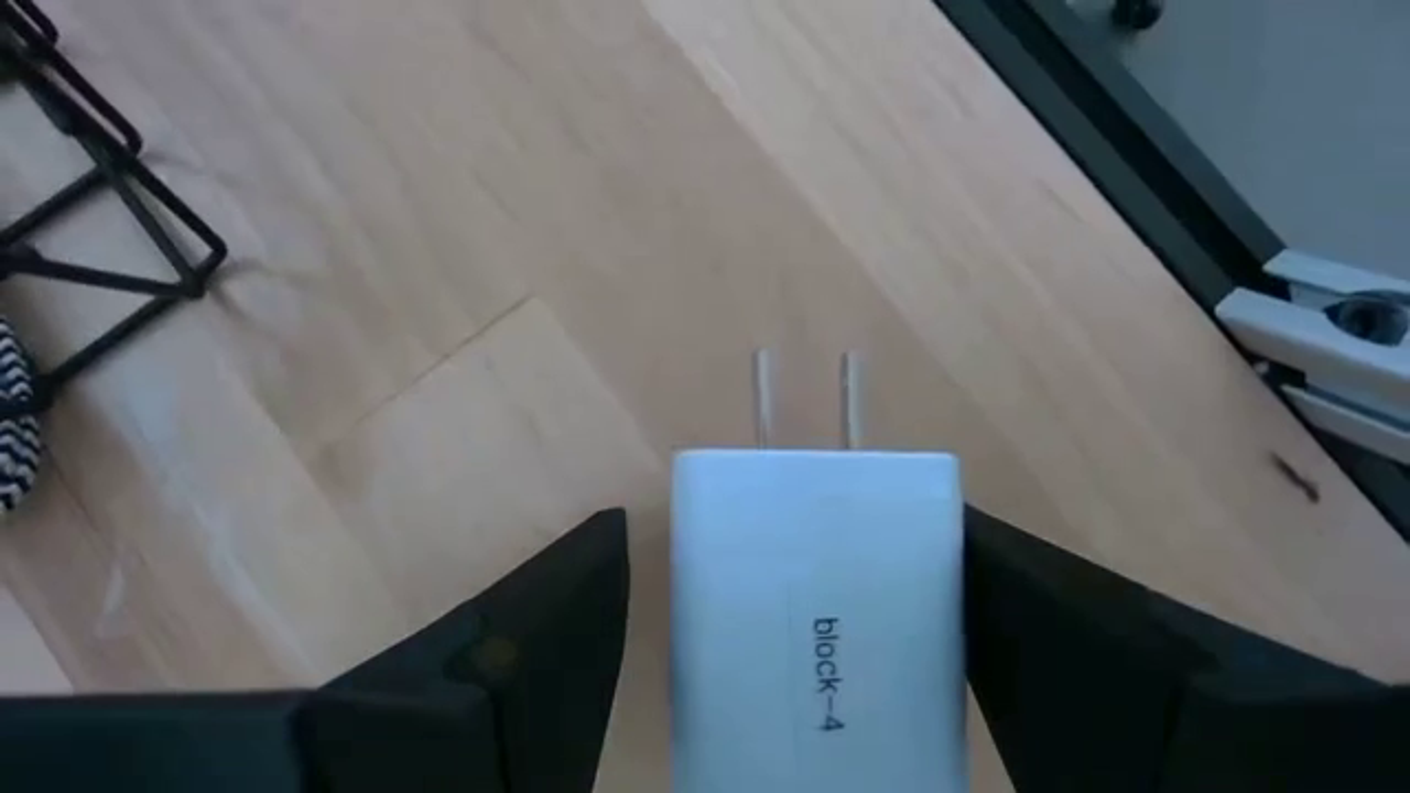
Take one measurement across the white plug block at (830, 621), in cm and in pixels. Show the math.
Actual size ~ 3.6 cm
Opposite edges: (673, 621), (961, 621)
Size in the image = 961 - 673 = 288 px
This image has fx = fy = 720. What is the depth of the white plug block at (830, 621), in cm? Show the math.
Depth = focal length * actual size / size in the image = 720 * 3.6 / 288 = 9.0 cm
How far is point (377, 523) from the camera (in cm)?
11.2
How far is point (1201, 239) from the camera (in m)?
0.124
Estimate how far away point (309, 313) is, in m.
0.117
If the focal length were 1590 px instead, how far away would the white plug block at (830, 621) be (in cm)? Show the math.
Depth = focal length * actual size / size in the image = 1590 * 3.6 / 288 = 19.9 cm
